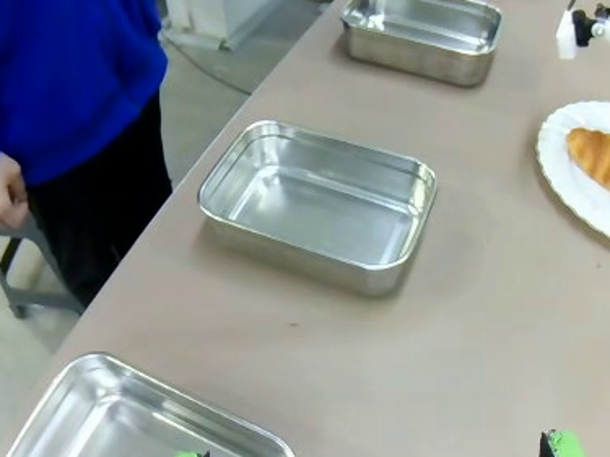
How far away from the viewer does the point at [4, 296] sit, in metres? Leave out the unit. 1.587
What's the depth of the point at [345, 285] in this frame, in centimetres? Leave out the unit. 48.0
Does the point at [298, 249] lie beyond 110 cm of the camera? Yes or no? No
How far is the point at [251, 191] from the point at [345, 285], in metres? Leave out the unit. 0.140
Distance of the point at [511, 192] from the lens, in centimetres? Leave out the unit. 55.7
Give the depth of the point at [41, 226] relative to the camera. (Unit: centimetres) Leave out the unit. 94.4
